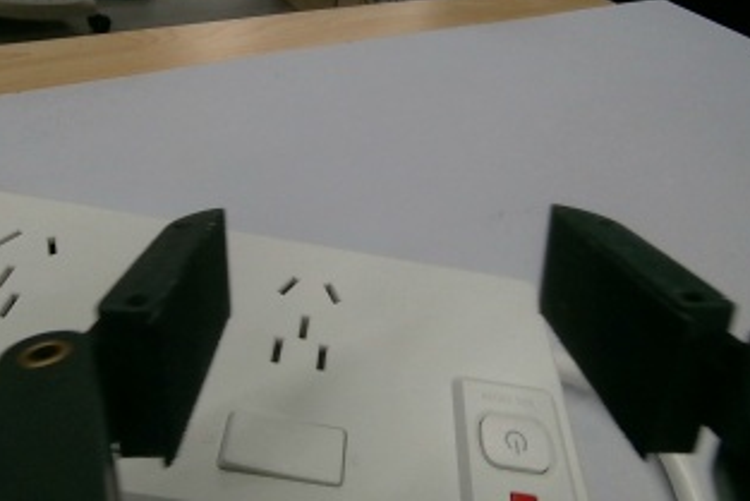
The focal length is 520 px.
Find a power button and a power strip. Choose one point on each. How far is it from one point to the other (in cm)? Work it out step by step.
Power button: pixel (513, 435), depth ~ 13.4 cm
Power strip: pixel (384, 394), depth ~ 13.9 cm
Gap in the image plane ~ 3.4 cm
Depth gap = 13.9 - 13.4 = 0.5 cm
Straight-line distance = sqrt(gap in the image plane**2 + depth gap**2) = sqrt(3.4**2 + 0.5**2) = 3.4 cm
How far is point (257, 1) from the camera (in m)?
2.01
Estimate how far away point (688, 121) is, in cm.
34.0
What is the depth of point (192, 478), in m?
0.12
